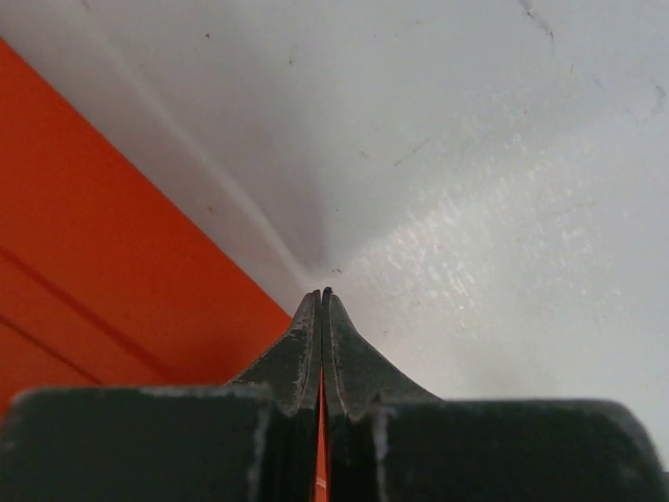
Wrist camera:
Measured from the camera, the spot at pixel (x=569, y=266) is 145 millimetres away.
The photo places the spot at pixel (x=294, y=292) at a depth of 163 millimetres.
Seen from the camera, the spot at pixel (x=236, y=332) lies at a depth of 141 millimetres.
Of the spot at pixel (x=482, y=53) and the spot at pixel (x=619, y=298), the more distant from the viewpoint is the spot at pixel (x=619, y=298).
